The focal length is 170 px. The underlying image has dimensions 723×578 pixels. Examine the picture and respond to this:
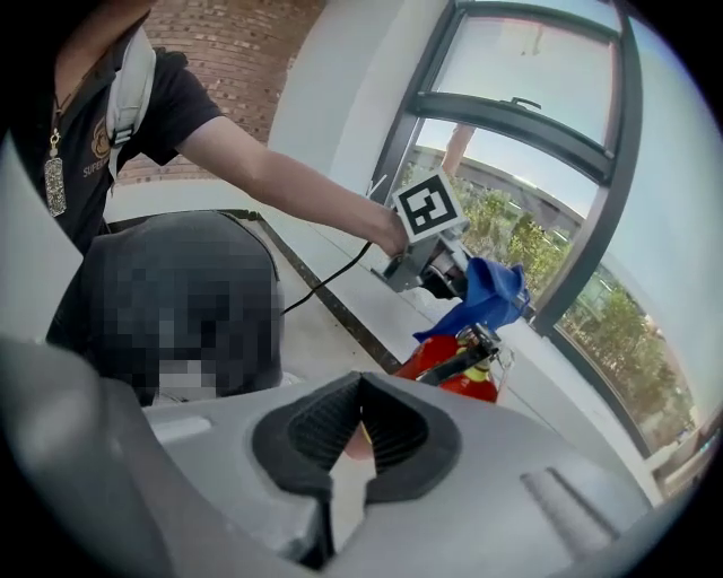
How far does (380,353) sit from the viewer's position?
2.011 ft

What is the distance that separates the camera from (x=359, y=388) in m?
0.10

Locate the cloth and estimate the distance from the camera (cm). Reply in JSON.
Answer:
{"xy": [488, 291], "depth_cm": 17.2}

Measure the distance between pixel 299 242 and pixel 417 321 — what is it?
2.359ft

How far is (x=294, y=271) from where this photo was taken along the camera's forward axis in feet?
3.10

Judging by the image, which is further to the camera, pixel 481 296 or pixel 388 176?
pixel 388 176

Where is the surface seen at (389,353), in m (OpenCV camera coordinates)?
(0.092, 0.234, 0.584)

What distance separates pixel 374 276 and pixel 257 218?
1428 mm

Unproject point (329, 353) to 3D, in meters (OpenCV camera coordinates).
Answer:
(-0.126, 0.240, 0.598)

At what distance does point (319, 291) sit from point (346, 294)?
0.645 feet

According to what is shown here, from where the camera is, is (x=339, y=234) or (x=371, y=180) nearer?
(x=339, y=234)

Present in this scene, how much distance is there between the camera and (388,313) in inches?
21.94

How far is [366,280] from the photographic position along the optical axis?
593mm

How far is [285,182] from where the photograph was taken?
211 mm

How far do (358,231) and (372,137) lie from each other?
69.2 centimetres

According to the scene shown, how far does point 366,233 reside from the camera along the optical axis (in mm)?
246

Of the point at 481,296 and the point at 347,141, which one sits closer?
the point at 481,296

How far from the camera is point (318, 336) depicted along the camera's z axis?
64.2 cm

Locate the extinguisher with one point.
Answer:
(452, 361)
